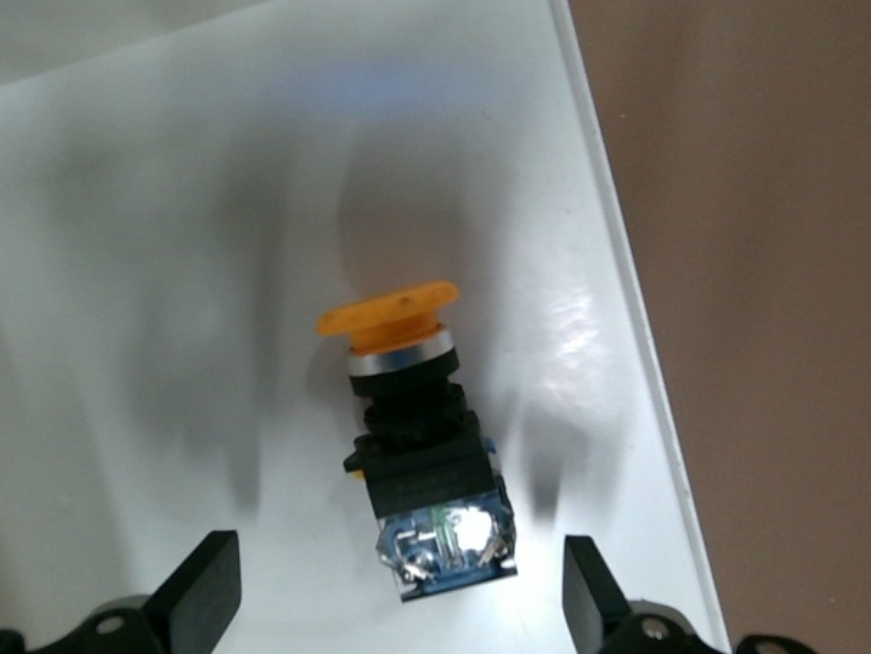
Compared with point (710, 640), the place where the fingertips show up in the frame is higher.
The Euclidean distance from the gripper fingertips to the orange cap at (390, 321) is 7 centimeters.
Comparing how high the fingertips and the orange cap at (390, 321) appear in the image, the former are lower.
